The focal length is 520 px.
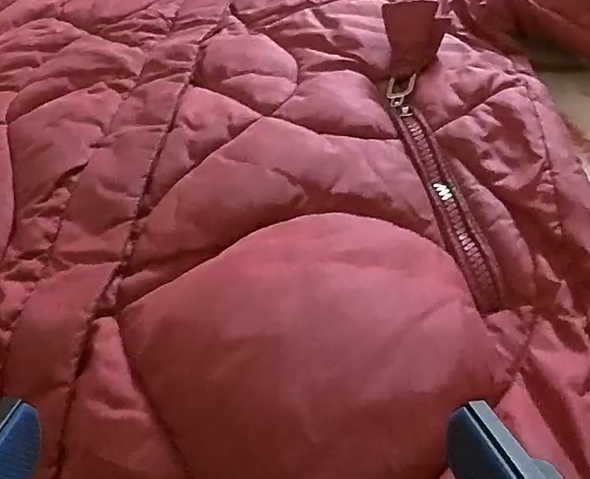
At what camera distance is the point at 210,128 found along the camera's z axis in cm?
26.3

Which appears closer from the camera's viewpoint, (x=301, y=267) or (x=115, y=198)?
(x=301, y=267)

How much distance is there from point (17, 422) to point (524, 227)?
206mm

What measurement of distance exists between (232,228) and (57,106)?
15.5 cm

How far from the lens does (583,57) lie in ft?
1.090

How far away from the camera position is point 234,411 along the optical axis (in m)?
0.156

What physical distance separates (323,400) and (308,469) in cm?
2.2

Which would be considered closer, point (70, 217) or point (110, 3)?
point (70, 217)

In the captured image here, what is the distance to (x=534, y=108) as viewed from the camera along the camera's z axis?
0.841 ft

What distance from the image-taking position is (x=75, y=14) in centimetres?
36.3

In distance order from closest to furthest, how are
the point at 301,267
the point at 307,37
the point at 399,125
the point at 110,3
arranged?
the point at 301,267 → the point at 399,125 → the point at 307,37 → the point at 110,3

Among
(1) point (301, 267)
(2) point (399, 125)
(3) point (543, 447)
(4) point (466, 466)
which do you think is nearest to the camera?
(4) point (466, 466)

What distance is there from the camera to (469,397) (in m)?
0.158

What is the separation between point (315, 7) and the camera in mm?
354

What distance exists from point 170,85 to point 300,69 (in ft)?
0.259

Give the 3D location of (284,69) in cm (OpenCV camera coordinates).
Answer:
(-0.5, -10.2, 30.4)

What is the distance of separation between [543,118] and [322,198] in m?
0.132

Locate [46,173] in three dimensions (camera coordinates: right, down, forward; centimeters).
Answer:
(-12.9, -3.5, 25.0)

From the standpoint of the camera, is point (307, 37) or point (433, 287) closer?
point (433, 287)

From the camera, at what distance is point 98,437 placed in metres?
0.160

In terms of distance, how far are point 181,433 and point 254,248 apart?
77mm

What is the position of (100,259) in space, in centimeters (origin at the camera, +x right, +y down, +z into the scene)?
(-8.4, 0.8, 21.5)

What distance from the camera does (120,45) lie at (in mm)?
330
